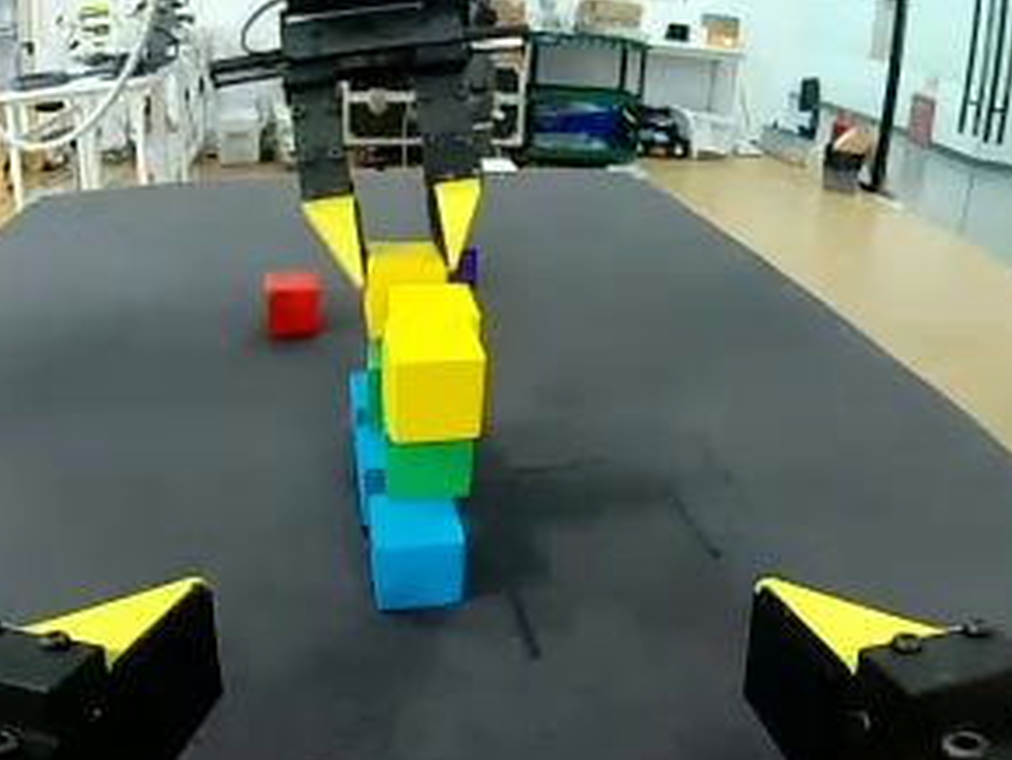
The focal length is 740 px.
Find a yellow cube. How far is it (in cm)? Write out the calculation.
Location: (435, 358)
Edge pixels: (383, 364), (484, 364)
Span in pixels = 484 - 383 = 101 px
Actual span: about 3.1 cm
Depth = focal length * actual span / span in pixels = 740 * 3.1 / 101 = 22.7 cm
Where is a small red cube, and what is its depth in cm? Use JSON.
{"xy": [288, 288], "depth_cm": 42.0}
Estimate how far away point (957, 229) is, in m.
3.581
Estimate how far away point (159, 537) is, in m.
0.263
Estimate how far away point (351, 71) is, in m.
0.290
